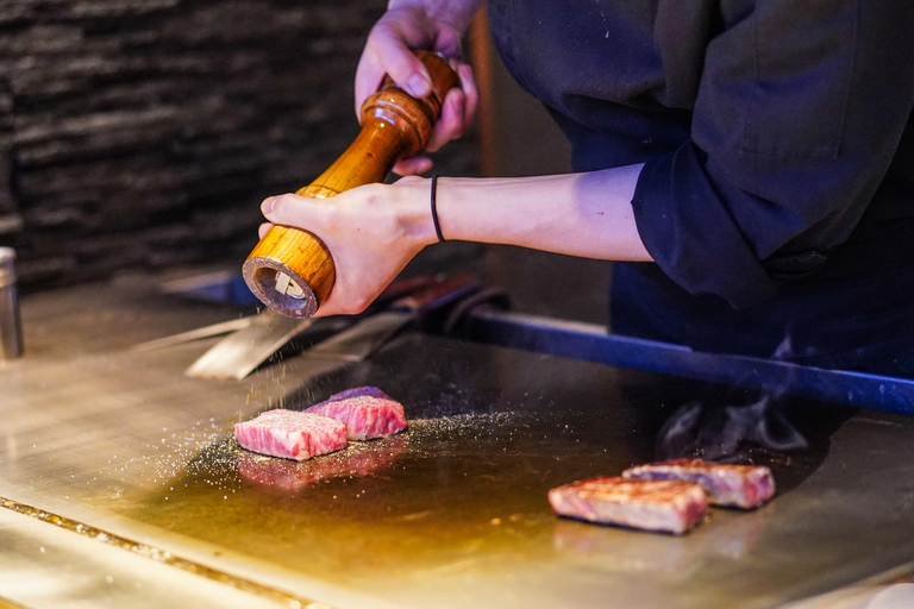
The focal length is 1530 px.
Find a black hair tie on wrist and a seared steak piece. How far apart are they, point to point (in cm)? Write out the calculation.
Black hair tie on wrist: at (436, 209), depth: about 123.0 cm
Seared steak piece: at (632, 503), depth: about 103.9 cm
Offset across the image: about 25.1 cm
Depth offset = 123.0 - 103.9 = 19.1 cm
Total distance = sqrt(offset across the image^2 + depth offset^2) = sqrt(25.1^2 + 19.1^2) = 31.5 cm
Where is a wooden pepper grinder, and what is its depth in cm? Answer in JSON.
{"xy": [364, 161], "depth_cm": 128.7}
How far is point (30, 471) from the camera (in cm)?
122.0
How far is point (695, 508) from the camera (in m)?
1.043
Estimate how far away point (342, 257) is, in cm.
125.8
